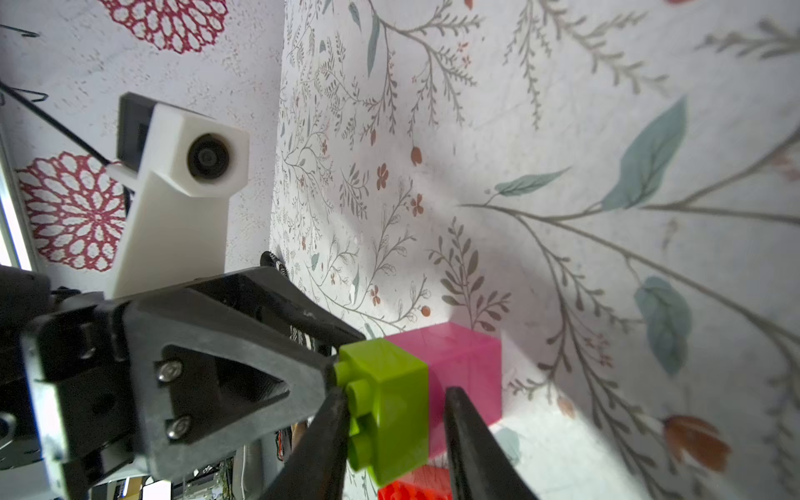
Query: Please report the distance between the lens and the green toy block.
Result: approx. 8 centimetres
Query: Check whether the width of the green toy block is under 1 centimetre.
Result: no
